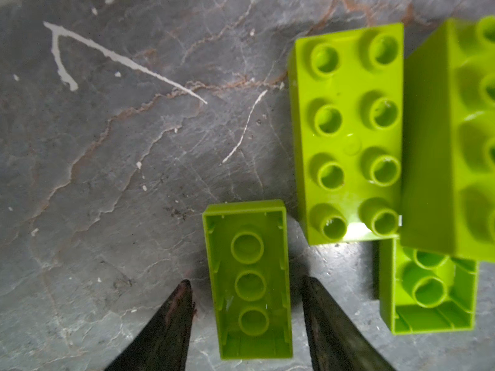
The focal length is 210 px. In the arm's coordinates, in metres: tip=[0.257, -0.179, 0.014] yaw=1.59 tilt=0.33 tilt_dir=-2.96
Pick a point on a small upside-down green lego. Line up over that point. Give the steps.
Small upside-down green lego: pixel (248, 279)
Where the gripper would land: (247, 296)
Error right in the picture ≈ 0.001 m
Error up in the picture ≈ 0.012 m
Picture right, in the arm's axes = (cos(yaw), sin(yaw)) = (cos(1.59), sin(1.59)) = (-0.019, 1.000)
Picture up, in the arm's axes = (-sin(yaw), cos(yaw)) = (-1.000, -0.019)
Move = error right × picture right + error up × picture up = 0.001 × (-0.019, 1.000) + 0.012 × (-1.000, -0.019) = (-0.012, 0.001) m
New position = tip + move = (0.257, -0.179) + (-0.012, 0.001) = (0.245, -0.178) m
Distance to move = √((-0.012)² + 0.001²) = 0.012 m
Lined up to begin with (within 0.02 m)? 0.012 < 0.02, so yes
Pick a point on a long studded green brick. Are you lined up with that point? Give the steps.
Long studded green brick: pixel (349, 131)
Where the gripper would land: (247, 296)
Error right in the picture ≈ 0.034 m
Error up in the picture ≈ 0.066 m
Picture right, in the arm's axes = (cos(yaw), sin(yaw)) = (cos(1.59), sin(1.59)) = (-0.019, 1.000)
Picture up, in the arm's axes = (-sin(yaw), cos(yaw)) = (-1.000, -0.019)
Move = error right × picture right + error up × picture up = 0.034 × (-0.019, 1.000) + 0.066 × (-1.000, -0.019) = (-0.067, 0.033) m
New position = tip + move = (0.257, -0.179) + (-0.067, 0.033) = (0.190, -0.146) m
Distance to move = √((-0.067)² + 0.033²) = 0.075 m
Lined up (within 0.02 m)? 0.075 ≥ 0.02, so no
